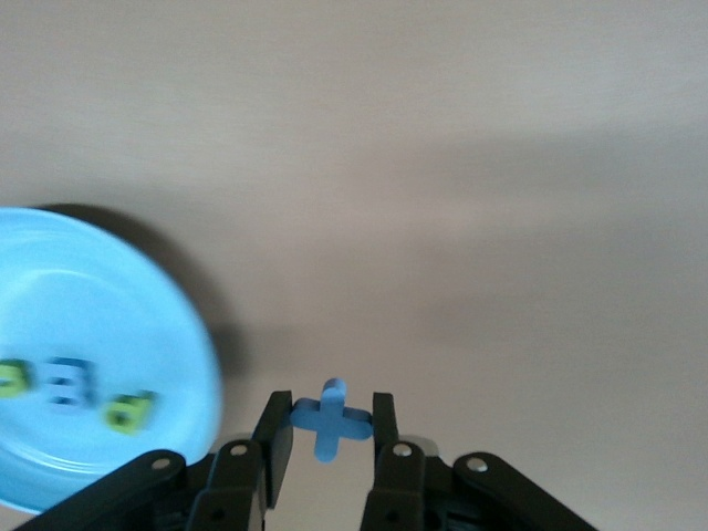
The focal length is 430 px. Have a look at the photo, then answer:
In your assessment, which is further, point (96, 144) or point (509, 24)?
point (96, 144)

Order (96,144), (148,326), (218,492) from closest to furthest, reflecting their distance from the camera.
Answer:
(218,492) < (96,144) < (148,326)

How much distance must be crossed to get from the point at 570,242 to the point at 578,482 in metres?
0.167

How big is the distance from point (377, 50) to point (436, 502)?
0.673ft

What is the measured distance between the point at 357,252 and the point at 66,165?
0.561 feet

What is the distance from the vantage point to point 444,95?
0.735ft

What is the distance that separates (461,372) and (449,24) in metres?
0.195

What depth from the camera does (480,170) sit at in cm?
23.4

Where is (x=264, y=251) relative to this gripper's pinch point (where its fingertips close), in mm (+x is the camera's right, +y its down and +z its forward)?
(-43, -73, 85)

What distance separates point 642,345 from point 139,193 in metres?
0.311

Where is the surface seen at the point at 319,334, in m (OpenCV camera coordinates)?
(-0.023, 0.039, 0.262)

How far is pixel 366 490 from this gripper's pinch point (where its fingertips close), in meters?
0.157

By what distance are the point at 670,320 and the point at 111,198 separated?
0.336 metres

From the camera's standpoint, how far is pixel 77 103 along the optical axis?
0.754 feet

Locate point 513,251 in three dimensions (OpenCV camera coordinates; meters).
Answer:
(0.090, -0.011, 0.246)

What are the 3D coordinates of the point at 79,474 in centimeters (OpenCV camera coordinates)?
(-18.6, 13.6, 28.3)

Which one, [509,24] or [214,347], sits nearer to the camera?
[509,24]

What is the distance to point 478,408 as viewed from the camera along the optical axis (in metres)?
0.274

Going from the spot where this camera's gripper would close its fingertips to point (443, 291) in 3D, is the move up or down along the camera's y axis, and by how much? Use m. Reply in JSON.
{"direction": "up", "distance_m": 0.050}

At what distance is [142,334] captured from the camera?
10.29 inches

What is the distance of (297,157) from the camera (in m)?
0.235

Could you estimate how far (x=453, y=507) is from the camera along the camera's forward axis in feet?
0.347

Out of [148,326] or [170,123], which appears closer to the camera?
[170,123]

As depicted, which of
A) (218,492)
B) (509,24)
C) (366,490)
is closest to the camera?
(218,492)

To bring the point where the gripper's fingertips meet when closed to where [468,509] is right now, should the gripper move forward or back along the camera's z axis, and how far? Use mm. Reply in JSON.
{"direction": "back", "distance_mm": 60}

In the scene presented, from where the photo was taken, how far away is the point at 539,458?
0.926ft

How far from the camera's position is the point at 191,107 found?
0.229 meters
